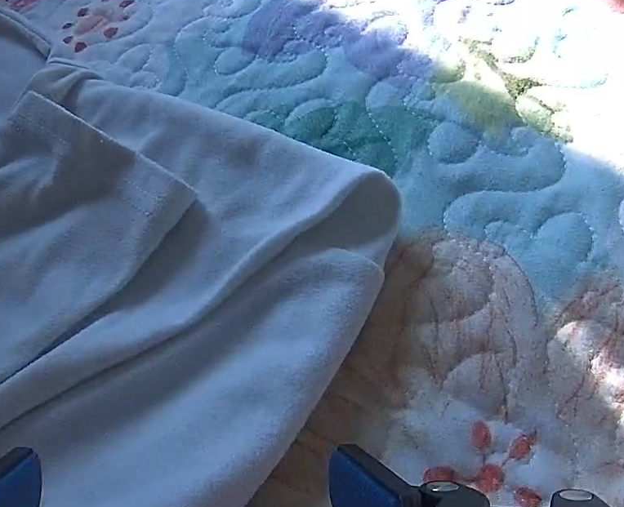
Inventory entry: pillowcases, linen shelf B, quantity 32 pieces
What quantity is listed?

The listed quantity is 32 pieces.

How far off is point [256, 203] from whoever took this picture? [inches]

8.9

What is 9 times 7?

Nine times seven is 63.

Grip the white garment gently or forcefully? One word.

Gently

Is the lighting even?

No, bright patches and shade

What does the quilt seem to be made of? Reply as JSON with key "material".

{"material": "fabric"}

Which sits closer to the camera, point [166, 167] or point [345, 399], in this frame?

point [345, 399]

